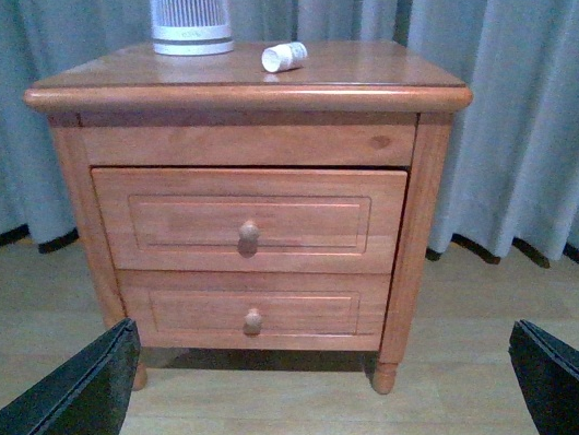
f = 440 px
Can you tell how far the spot at pixel (399, 15) is from the camera in cm? Leave out the unit.
83.2
From where this photo was taken, how far away is the spot at pixel (258, 44) in cm? Leave out the unit.
79.3
Answer this for the image: the spot at pixel (499, 222) closer to the camera than the spot at pixel (77, 20)? Write 1 for yes and 0 for no.
0
how far away is the spot at pixel (385, 134) from the camera in this shot
Use cm. Leave out the unit.
50.3
Of the spot at pixel (39, 204) and the spot at pixel (393, 374), which sits deeper in the scene?
spot at pixel (39, 204)
Next, the distance between the spot at pixel (77, 20) and the spot at pixel (385, 134). Use cm. Leave out the unit.
70.8
Estimate the distance that separates the spot at pixel (399, 15) and the spot at pixel (39, 204). Use cm. Leave out the unit.
90.6
Give an estimate of the distance between the spot at pixel (393, 374) and the spot at pixel (258, 44). Use cm. Leave out the unit.
61.9
